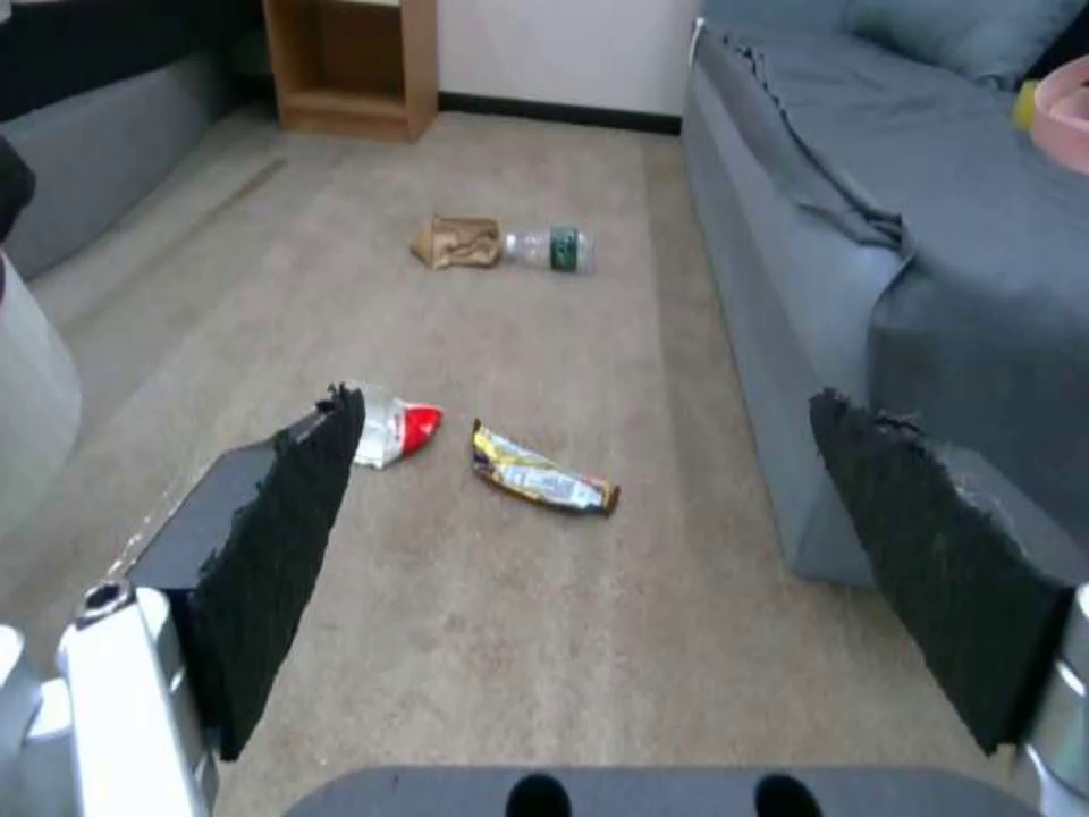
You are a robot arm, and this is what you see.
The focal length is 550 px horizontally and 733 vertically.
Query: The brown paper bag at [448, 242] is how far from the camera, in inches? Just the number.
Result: 43.6
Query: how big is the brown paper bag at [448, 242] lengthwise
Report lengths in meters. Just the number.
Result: 0.182
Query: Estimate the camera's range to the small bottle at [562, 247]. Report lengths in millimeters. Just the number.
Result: 1100
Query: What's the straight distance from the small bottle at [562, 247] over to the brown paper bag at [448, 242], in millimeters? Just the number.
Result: 228
